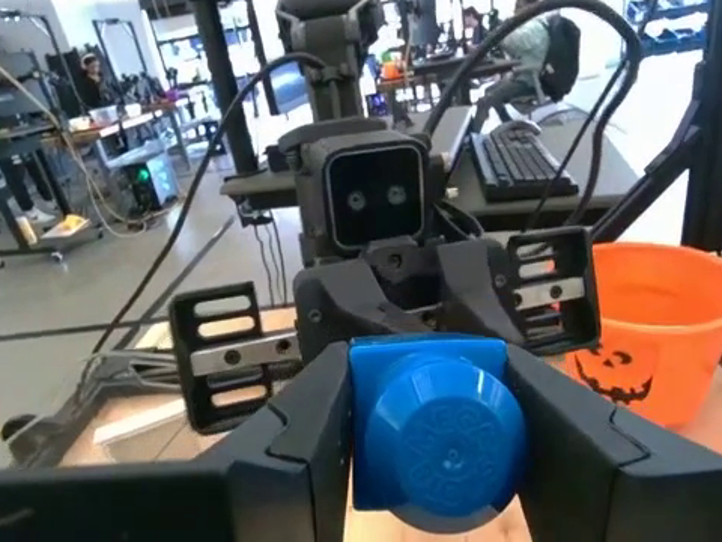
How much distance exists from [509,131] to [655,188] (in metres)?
0.72

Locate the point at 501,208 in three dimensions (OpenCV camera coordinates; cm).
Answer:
(23.9, -10.6, 81.8)

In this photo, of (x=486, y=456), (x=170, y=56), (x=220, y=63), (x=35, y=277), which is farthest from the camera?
(x=170, y=56)

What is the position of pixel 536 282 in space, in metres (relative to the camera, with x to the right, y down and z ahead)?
(0.079, 0.005, 0.218)

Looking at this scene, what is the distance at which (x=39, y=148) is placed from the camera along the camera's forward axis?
4112 mm

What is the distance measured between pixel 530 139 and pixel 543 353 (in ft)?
3.14

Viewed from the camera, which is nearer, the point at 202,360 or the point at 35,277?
the point at 202,360

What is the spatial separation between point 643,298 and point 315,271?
420 millimetres

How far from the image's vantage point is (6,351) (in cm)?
274.0

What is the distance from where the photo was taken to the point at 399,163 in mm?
219

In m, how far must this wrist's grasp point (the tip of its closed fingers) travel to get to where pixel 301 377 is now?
0.03

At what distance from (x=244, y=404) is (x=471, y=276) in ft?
0.35

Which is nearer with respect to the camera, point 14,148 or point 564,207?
point 564,207

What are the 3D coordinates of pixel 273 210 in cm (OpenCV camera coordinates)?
(-18.0, -12.6, 101.7)

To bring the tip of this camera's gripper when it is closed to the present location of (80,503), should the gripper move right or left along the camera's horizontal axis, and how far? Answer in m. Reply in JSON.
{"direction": "left", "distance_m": 0.035}

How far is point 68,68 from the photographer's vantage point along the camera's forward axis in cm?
441.7

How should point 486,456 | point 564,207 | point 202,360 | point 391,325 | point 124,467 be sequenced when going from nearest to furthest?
point 124,467, point 486,456, point 391,325, point 202,360, point 564,207

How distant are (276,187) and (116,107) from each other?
180.61 inches

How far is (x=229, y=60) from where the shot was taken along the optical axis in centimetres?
94.0

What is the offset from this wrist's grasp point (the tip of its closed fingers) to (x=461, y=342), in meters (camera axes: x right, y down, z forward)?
(0.005, -0.006, -0.015)

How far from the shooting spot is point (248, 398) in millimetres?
210

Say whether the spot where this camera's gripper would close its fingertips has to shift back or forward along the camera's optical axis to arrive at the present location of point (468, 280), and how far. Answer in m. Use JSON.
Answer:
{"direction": "forward", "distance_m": 0.072}

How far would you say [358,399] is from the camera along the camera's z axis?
0.295ft

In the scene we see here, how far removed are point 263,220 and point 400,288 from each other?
0.85 metres

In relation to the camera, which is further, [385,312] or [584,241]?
[584,241]

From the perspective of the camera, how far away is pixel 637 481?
53mm

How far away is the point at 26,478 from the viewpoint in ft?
0.12
